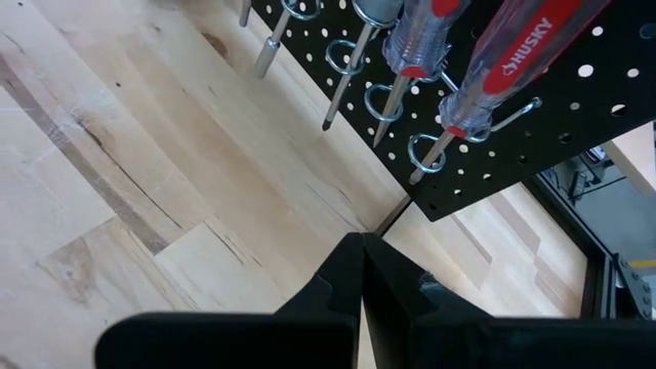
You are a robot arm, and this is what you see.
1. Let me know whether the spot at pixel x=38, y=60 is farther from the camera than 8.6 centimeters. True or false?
True
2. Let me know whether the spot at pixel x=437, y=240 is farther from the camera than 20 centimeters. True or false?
True
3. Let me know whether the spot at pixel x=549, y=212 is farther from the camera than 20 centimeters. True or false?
True
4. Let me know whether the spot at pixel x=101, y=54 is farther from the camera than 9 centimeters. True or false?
True
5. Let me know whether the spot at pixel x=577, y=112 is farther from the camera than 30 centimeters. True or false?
False
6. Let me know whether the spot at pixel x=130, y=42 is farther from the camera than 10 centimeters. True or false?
True
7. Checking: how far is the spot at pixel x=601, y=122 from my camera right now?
16.9 centimeters
